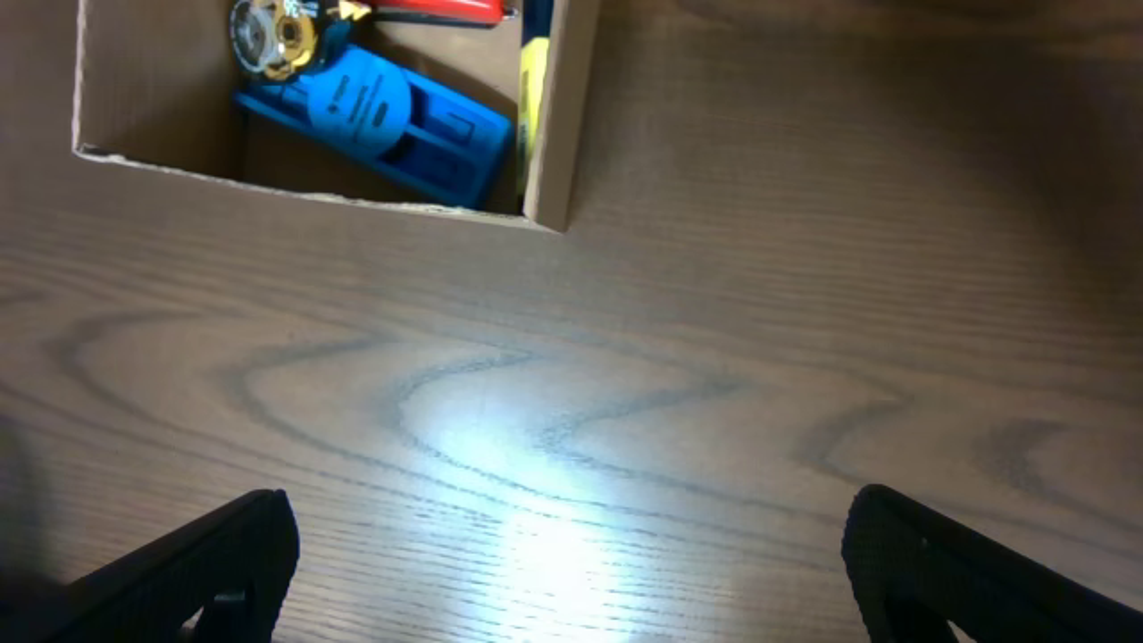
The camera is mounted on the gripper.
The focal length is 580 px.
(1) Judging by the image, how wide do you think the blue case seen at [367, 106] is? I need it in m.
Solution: About 0.049 meters, judging by the image.
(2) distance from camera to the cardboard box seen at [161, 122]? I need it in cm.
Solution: Somewhere near 26.4 centimeters.
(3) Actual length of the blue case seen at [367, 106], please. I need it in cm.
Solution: It's 10.8 centimeters long.
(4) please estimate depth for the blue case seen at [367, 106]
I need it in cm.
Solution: 28.6 centimeters.
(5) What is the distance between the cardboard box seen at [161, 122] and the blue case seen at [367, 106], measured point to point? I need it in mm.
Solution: Around 91 millimeters, point to point.
